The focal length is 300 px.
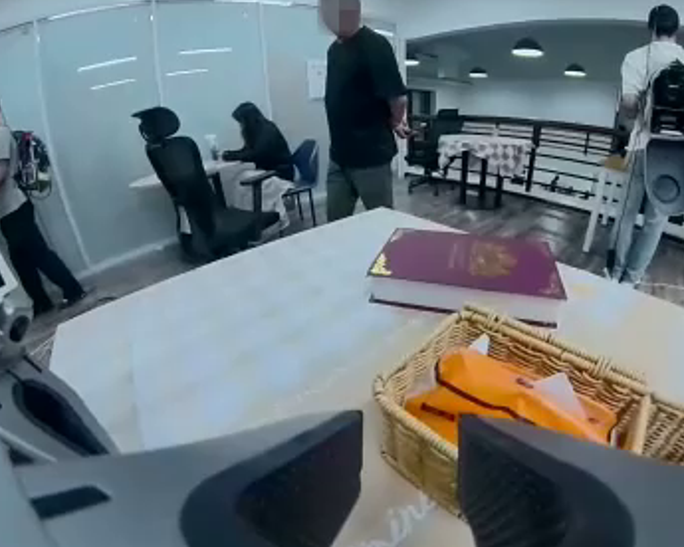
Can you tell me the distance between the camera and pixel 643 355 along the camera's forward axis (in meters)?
0.249

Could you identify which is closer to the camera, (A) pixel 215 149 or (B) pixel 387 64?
(B) pixel 387 64

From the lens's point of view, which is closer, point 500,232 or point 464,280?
point 464,280

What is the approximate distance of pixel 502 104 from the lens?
3.670 metres

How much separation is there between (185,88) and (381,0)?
9.151 ft

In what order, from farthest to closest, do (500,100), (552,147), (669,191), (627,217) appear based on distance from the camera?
(500,100) → (552,147) → (627,217) → (669,191)

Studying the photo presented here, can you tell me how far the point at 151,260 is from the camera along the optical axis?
2717 millimetres

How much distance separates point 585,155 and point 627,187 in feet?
6.828

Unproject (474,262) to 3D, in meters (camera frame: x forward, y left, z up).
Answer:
(0.405, -0.190, 0.016)

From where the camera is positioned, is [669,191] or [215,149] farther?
[215,149]

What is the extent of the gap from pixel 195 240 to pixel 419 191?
9.298 feet

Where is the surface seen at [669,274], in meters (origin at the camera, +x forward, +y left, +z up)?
(1.384, -2.338, -0.002)

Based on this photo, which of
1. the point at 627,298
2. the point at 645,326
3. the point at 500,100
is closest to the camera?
the point at 645,326

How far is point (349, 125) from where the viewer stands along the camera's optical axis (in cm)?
124.8

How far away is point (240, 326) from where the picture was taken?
1.419 feet

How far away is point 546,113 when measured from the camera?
10.617 ft

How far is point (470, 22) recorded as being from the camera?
286.7 cm

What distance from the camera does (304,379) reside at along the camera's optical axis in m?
0.331

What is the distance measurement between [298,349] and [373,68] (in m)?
1.147

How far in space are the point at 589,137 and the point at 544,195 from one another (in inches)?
36.73

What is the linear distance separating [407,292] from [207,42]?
3.405 metres

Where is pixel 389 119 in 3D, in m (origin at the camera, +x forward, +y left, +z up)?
(1.213, -0.184, 0.667)

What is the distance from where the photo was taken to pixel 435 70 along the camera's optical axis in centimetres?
414.9
